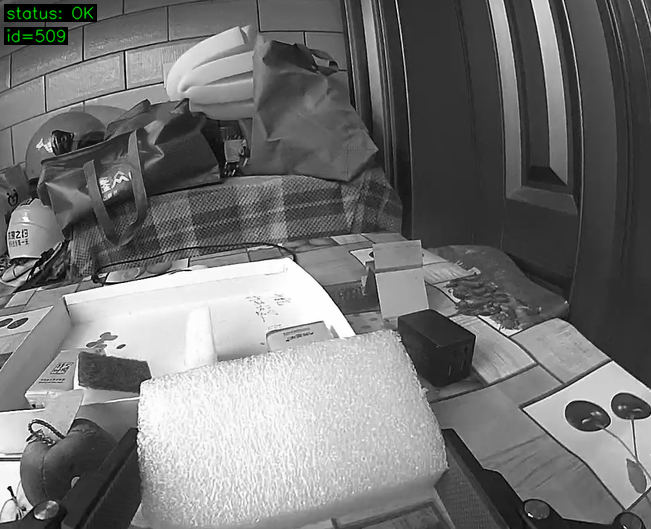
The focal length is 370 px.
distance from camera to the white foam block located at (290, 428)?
Looks like 9.5 cm.
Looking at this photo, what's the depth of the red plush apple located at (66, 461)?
The red plush apple located at (66, 461) sits about 13.4 cm away.
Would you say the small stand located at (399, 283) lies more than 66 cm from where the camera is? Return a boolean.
false
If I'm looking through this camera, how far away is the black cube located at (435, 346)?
The black cube located at (435, 346) sits about 26.4 cm away.
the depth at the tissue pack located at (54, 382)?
22.1 cm from the camera.
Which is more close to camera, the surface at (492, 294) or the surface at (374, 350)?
the surface at (374, 350)
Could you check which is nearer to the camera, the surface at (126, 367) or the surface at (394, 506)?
Pretty sure it's the surface at (394, 506).
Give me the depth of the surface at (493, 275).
The depth is 70.6 cm.
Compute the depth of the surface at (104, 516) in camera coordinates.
5.9 cm or so.
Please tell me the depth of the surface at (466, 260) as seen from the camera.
It's about 76.8 cm away.
